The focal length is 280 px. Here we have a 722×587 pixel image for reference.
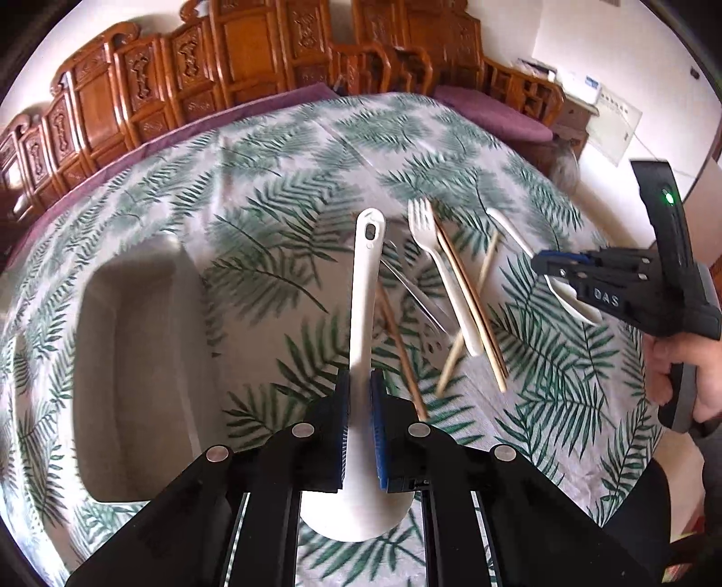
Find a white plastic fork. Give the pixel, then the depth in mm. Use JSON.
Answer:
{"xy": [432, 253], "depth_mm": 245}

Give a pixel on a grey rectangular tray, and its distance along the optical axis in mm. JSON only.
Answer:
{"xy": [131, 375], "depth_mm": 175}

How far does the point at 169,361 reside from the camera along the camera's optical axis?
18.7 cm

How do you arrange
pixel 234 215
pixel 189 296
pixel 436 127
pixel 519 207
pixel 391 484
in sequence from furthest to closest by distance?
1. pixel 436 127
2. pixel 519 207
3. pixel 234 215
4. pixel 189 296
5. pixel 391 484

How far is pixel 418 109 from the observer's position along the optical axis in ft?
1.55

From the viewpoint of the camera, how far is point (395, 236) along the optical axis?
261 mm

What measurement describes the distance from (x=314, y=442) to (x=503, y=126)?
3.455 ft

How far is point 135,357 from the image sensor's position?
7.21 inches

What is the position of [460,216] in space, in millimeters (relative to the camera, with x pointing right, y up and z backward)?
(110, 100, -282)

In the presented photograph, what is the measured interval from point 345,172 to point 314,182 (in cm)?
4.3

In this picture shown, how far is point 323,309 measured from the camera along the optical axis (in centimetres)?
21.7

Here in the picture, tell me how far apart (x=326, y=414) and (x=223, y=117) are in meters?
1.09

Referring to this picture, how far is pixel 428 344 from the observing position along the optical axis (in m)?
0.20

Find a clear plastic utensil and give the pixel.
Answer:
[414, 294]

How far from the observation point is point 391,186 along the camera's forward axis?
305mm

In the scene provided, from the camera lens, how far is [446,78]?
97.3 centimetres

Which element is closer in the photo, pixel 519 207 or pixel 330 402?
pixel 330 402

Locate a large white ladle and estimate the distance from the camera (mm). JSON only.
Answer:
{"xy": [366, 289], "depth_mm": 117}

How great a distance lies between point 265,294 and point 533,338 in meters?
0.23

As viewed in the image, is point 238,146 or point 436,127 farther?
point 436,127

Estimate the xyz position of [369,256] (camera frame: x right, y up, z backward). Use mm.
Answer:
(4, 21, -115)
